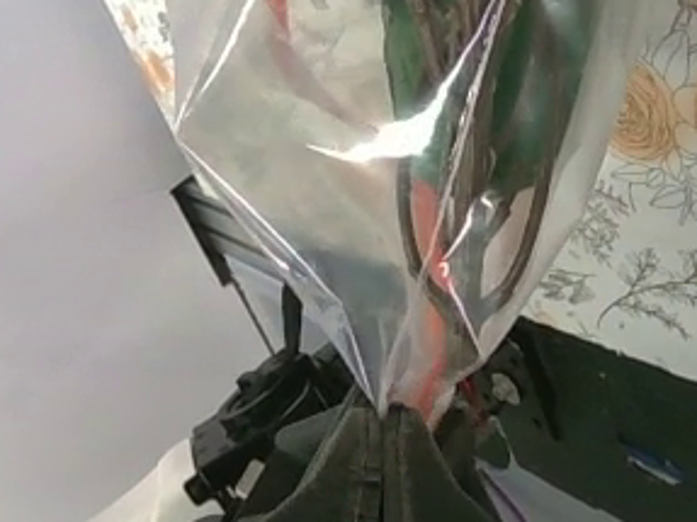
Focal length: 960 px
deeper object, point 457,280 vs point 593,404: Point 593,404.
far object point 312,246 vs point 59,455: Point 59,455.
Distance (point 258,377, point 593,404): 16.8 cm.
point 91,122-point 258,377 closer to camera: Point 258,377.
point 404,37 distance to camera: 13.7 cm.
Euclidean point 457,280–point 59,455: 69.2 cm.
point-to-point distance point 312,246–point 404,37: 3.4 cm.
